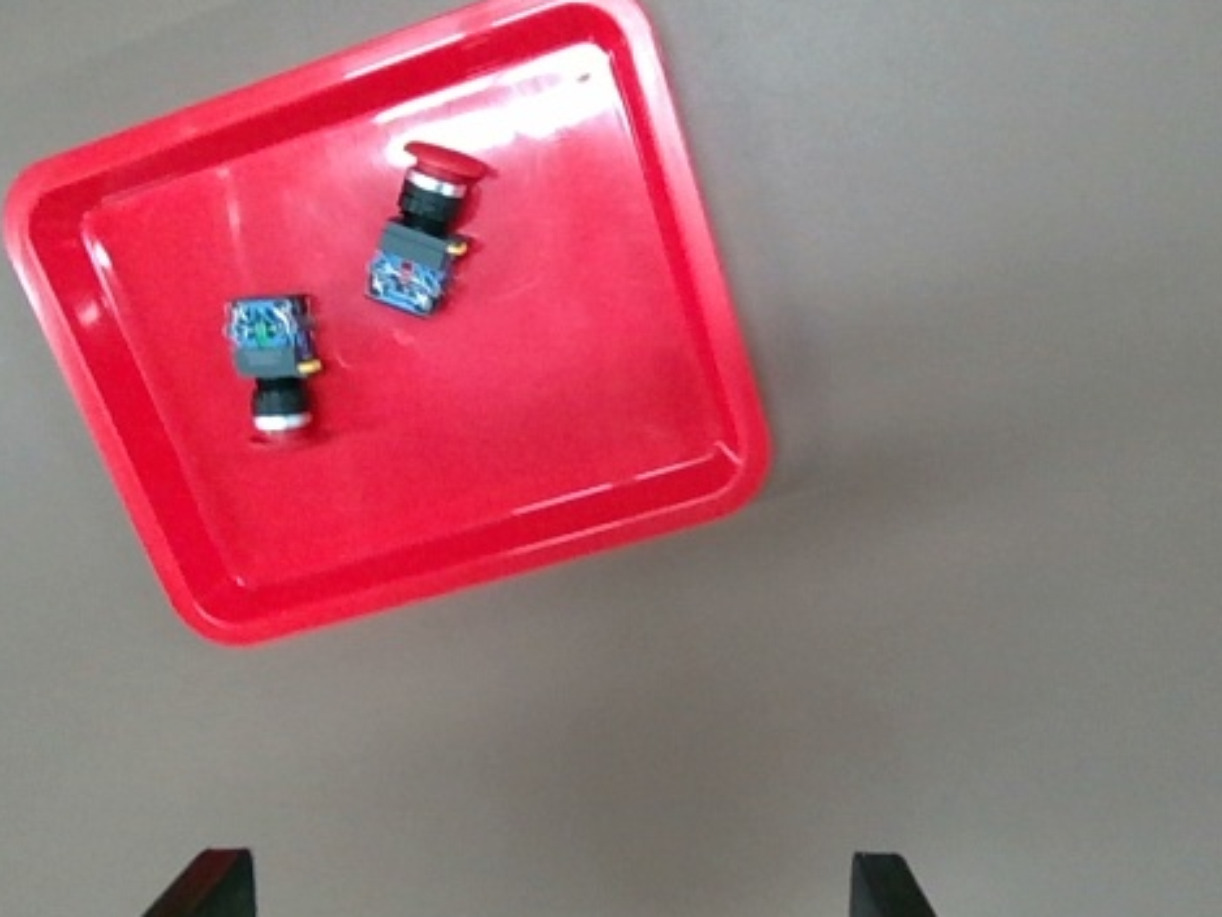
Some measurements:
true width of the red tray = 329 mm.
the red tray depth estimate = 531 mm.
